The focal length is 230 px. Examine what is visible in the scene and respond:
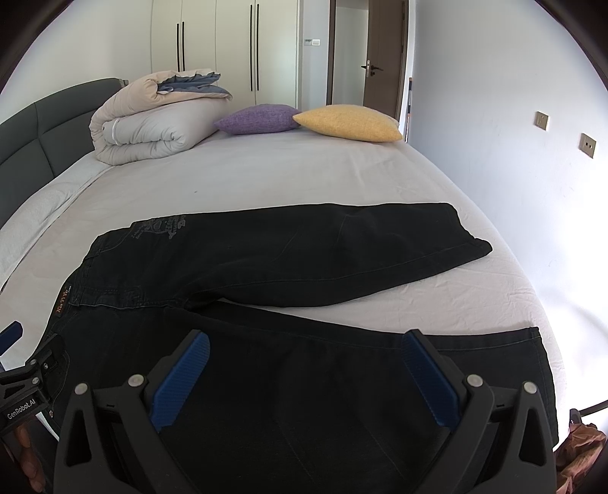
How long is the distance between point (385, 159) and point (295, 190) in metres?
0.355

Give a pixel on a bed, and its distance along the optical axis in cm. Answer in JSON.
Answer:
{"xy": [304, 171], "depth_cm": 56.8}

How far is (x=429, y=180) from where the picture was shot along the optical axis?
54.9 cm

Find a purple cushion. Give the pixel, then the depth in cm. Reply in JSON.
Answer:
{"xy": [258, 119], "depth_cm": 86.2}

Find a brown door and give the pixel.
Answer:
(384, 57)

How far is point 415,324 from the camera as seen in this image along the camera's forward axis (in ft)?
0.804

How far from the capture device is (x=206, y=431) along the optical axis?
0.529 ft

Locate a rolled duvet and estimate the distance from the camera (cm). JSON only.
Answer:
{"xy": [152, 122], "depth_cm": 69.0}

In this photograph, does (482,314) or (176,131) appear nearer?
(482,314)

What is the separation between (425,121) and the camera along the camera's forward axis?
176.8 cm

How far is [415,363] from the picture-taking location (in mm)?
98

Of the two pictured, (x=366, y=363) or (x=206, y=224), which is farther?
(x=206, y=224)

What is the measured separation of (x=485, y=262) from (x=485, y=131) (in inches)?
58.65

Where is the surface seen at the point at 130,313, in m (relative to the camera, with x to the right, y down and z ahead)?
(-0.231, 0.069, 0.244)

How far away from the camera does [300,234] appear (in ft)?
1.176

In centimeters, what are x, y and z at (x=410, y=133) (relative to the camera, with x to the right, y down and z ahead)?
(117.4, -141.8, 209.7)

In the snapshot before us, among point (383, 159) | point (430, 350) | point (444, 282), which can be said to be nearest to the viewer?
point (430, 350)

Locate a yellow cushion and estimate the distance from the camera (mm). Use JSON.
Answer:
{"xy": [348, 122], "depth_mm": 762}

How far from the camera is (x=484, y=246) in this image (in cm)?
32.4

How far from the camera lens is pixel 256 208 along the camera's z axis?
1.461ft

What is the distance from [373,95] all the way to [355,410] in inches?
103.24

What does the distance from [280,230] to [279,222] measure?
2.1 cm
